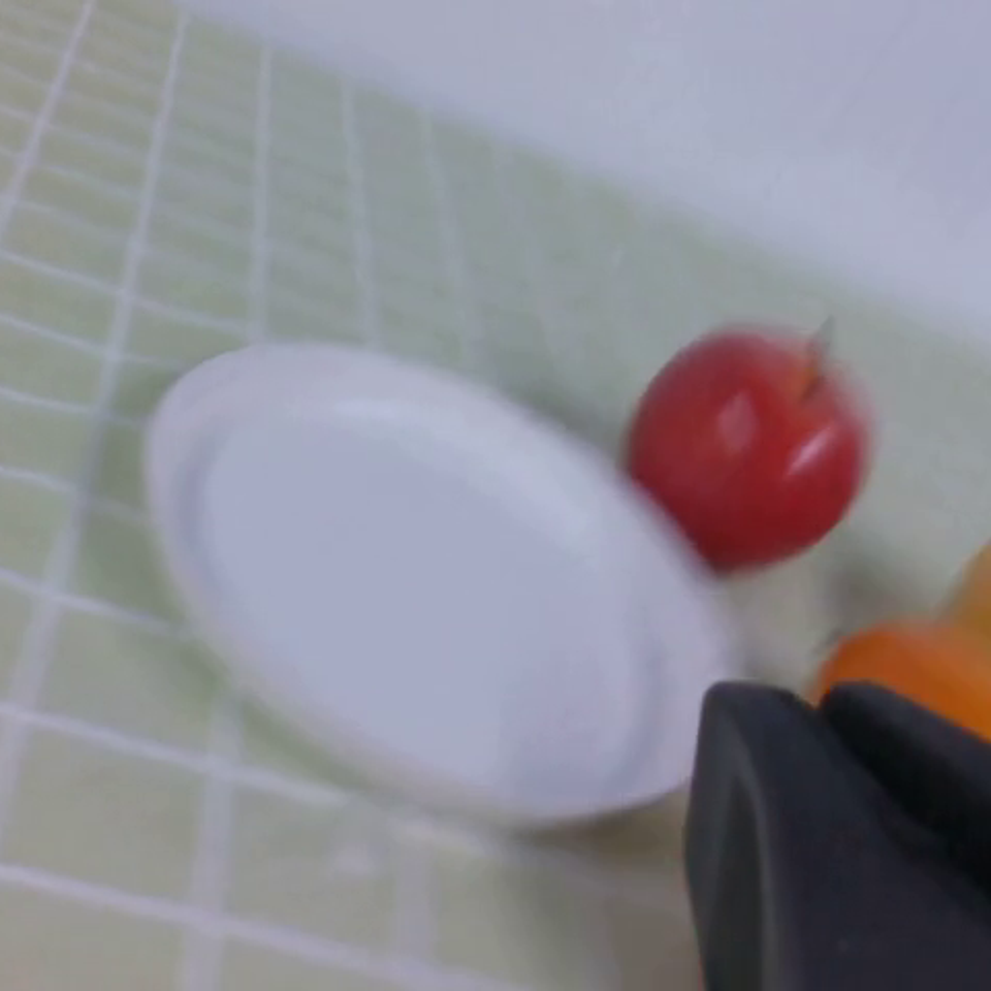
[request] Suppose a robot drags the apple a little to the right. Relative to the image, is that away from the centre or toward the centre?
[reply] away from the centre
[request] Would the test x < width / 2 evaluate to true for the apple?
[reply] no
